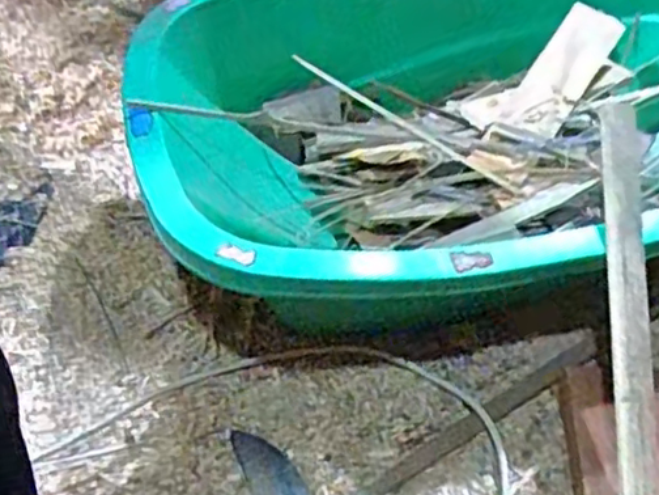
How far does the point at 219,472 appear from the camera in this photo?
2.230 feet

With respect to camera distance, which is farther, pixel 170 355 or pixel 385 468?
pixel 170 355

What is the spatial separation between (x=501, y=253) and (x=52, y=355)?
43.7 cm

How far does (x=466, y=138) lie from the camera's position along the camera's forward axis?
80.5cm

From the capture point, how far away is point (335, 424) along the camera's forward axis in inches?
27.72

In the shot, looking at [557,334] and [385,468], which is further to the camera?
[557,334]

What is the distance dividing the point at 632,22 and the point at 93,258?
63.3cm

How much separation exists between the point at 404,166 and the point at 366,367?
199 millimetres

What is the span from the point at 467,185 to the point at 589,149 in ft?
0.412

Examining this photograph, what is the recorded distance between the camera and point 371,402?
0.711m

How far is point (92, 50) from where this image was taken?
1066mm

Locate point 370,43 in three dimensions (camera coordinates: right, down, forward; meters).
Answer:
(0.045, -0.223, 0.889)

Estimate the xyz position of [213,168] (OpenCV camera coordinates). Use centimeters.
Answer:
(-10.4, -7.0, 71.3)

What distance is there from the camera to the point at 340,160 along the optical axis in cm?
83.9

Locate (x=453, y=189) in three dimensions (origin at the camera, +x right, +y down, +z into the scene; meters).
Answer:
(0.119, -0.056, 0.775)

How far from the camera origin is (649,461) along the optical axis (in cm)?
58.1

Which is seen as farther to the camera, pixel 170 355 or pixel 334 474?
pixel 170 355

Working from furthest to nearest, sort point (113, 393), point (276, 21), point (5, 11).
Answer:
point (5, 11) > point (276, 21) > point (113, 393)

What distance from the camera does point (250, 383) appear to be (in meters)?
0.733

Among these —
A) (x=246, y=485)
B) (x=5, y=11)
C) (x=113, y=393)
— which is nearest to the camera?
(x=246, y=485)

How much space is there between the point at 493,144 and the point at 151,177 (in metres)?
0.348

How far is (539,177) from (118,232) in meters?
0.450

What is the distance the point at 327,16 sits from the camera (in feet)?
2.782
